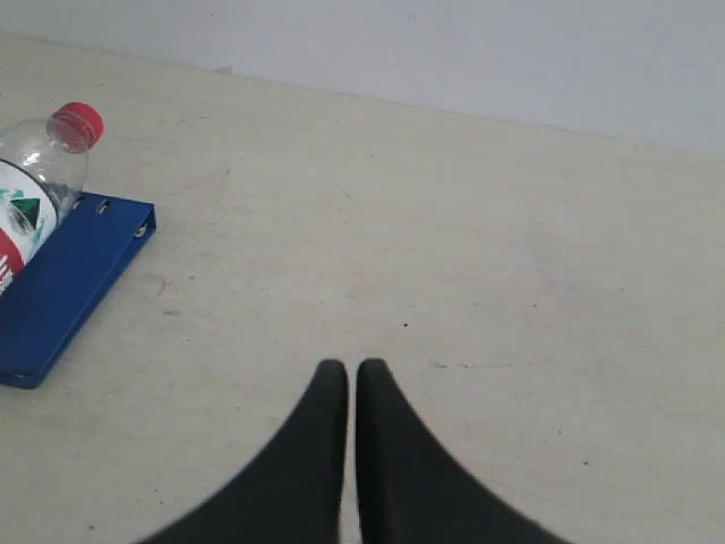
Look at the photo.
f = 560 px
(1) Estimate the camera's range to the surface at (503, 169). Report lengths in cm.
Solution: Its depth is about 55.8 cm.
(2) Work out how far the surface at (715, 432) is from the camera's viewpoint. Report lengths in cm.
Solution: Roughly 32.9 cm from the viewpoint.
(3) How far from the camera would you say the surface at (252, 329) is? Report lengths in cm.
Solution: Around 34.8 cm.
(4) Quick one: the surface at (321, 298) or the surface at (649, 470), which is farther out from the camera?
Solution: It would be the surface at (321, 298).
